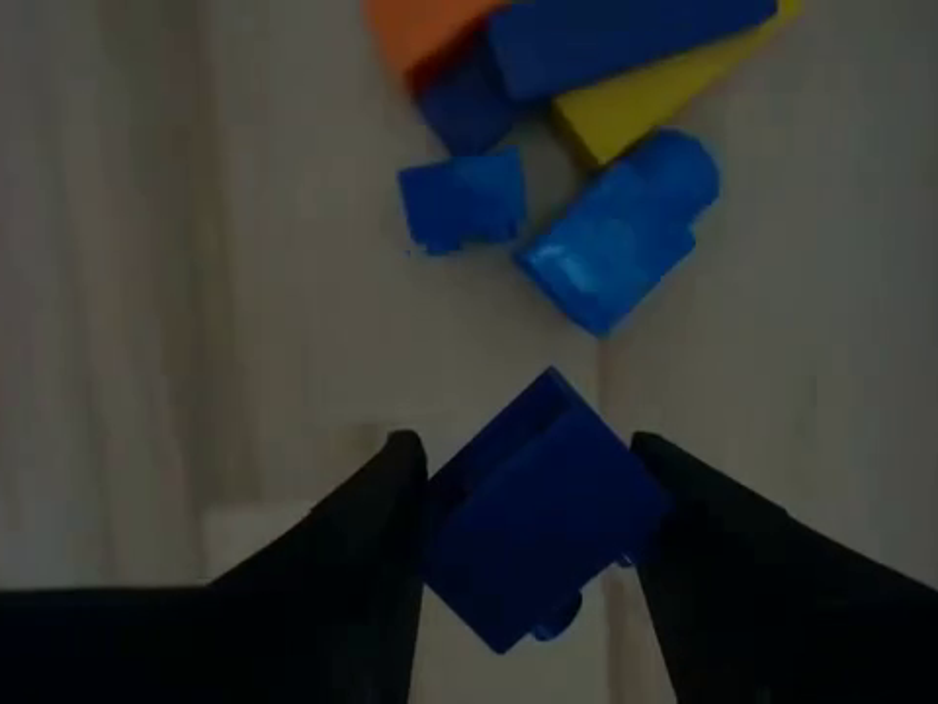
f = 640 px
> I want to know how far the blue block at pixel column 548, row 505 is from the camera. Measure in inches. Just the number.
3.3
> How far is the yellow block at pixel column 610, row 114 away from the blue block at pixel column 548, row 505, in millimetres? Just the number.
136
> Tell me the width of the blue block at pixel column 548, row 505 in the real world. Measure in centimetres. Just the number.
3.2
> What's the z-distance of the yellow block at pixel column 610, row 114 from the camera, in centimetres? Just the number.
18.2
